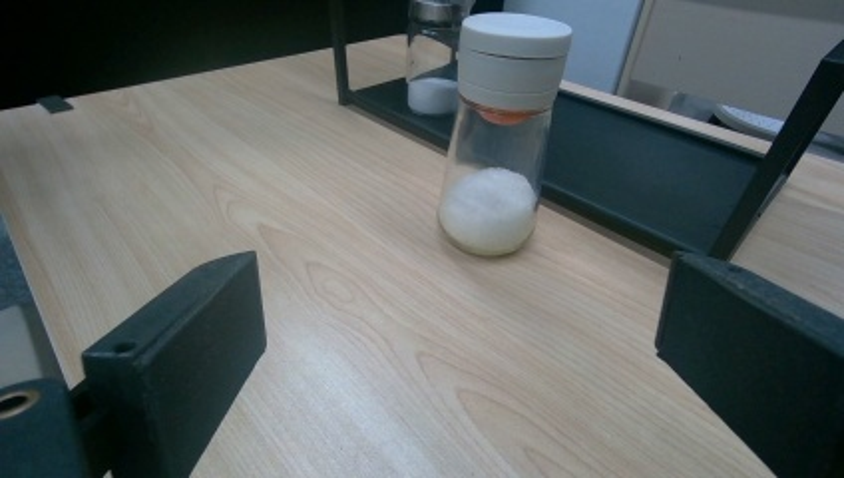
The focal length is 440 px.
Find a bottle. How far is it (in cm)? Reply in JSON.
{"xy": [514, 44], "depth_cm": 21.2}
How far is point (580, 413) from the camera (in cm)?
20.9
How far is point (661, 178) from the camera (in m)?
0.376
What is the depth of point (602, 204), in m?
0.339
